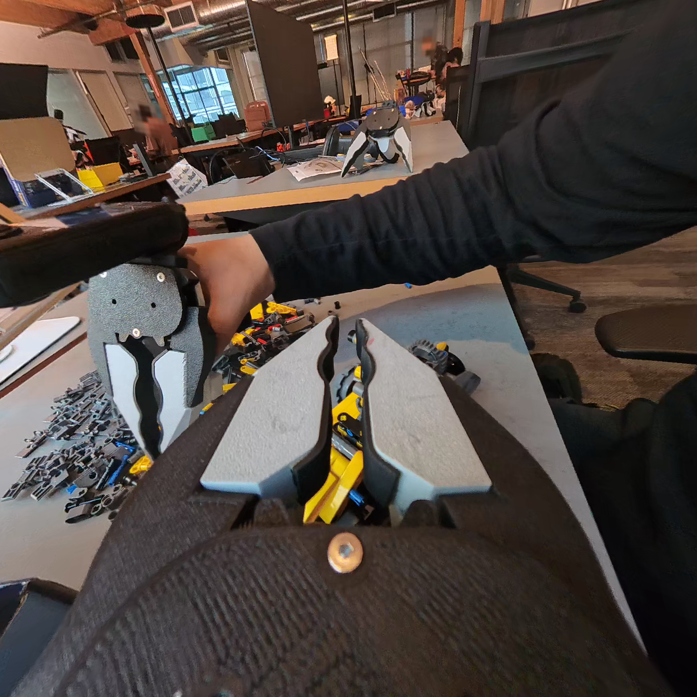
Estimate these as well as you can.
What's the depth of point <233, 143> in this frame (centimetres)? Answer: Roughly 270.3 centimeters
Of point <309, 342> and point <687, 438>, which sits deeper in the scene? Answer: Point <687, 438>
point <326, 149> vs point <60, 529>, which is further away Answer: Point <326, 149>
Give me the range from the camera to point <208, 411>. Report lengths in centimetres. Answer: Roughly 8.3 centimeters
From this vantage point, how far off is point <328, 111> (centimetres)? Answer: Roughly 488.7 centimeters
